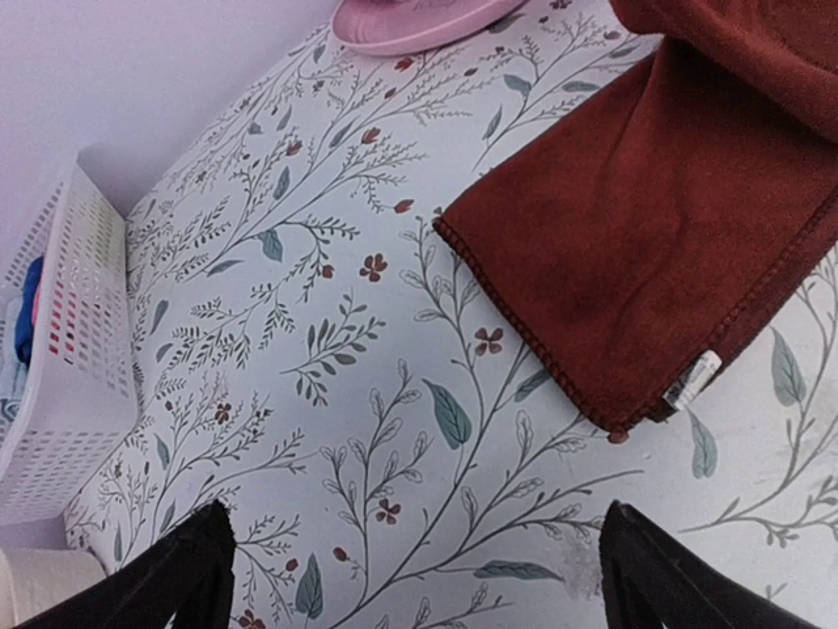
To point right at the towel at (650, 232), I need to shift 9.6 cm right and 4.4 cm up.
The separation between the fingertips and the white basket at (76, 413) measures 25.8 cm.
The white barcode label is located 11.0 cm from the end effector's fingertips.
